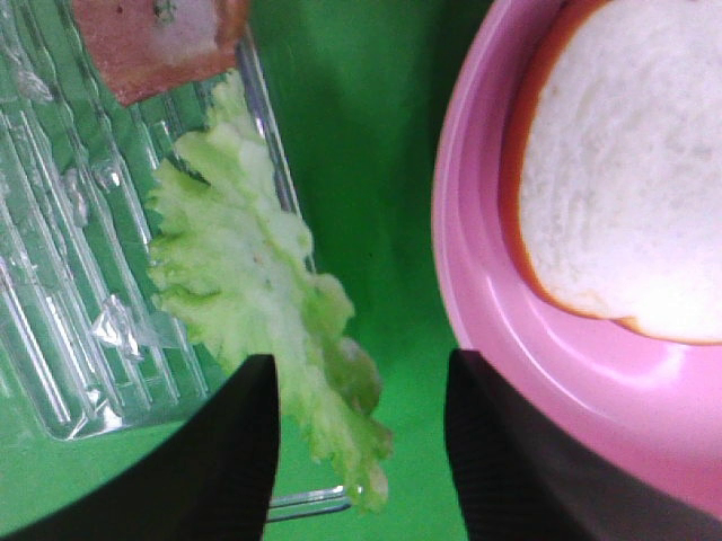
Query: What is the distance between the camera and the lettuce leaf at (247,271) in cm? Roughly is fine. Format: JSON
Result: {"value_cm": 17}
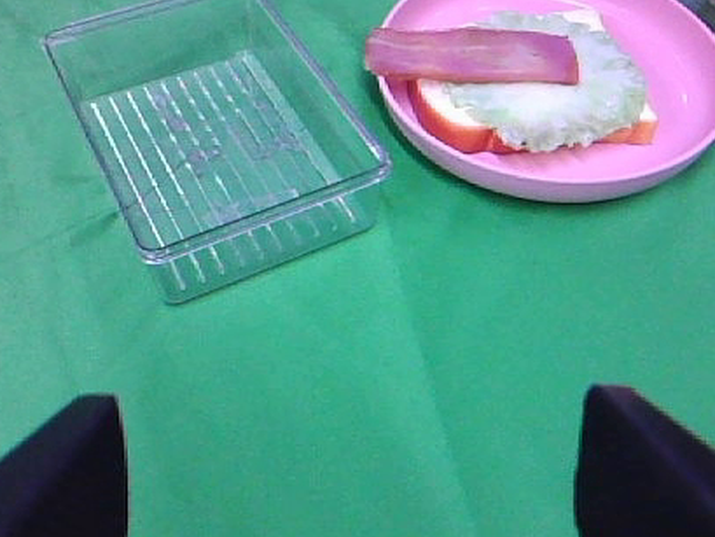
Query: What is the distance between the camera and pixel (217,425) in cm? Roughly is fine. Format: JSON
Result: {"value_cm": 39}
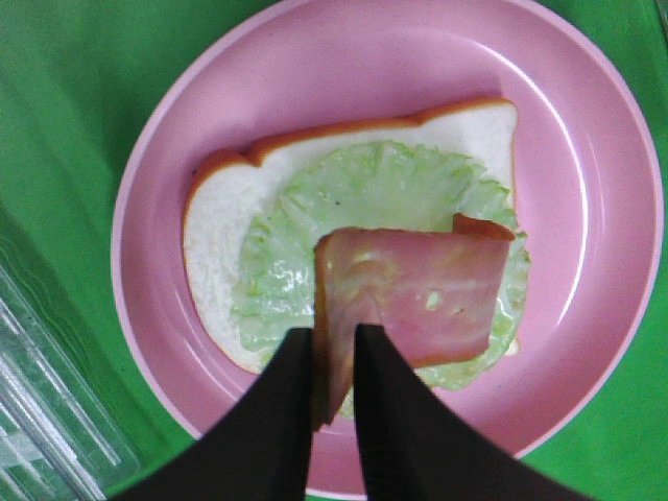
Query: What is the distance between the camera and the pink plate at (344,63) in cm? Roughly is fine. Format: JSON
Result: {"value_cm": 19}
